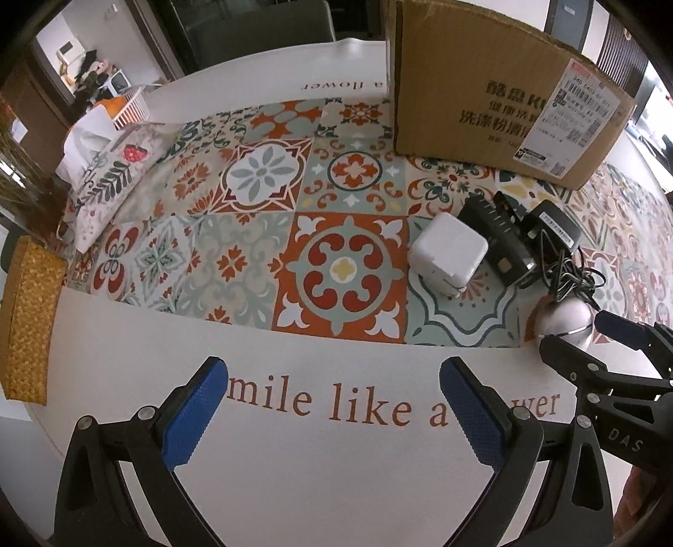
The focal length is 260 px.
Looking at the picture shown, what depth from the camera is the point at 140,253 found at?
0.224 meters

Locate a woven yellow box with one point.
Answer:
[25,319]

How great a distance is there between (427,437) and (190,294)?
8.46 inches

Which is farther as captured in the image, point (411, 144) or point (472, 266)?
point (411, 144)

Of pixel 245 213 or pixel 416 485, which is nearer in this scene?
pixel 416 485

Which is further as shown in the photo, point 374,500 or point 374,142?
point 374,142

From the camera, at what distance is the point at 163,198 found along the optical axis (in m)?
0.247

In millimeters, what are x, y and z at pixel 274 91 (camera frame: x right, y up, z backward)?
(-88, 289, -298)

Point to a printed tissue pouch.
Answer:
(113, 177)

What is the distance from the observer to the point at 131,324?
0.197 m

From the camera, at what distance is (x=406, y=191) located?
0.207 metres

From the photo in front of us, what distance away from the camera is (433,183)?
206mm

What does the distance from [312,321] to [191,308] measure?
10.6cm

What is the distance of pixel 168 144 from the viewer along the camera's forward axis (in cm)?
27.4

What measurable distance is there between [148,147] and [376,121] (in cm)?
30.1

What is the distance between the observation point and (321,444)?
15.0cm

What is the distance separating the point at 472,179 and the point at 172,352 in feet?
1.022

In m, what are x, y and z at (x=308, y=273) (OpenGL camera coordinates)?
(-0.018, 0.010, -0.191)

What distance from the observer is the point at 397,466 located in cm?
13.9
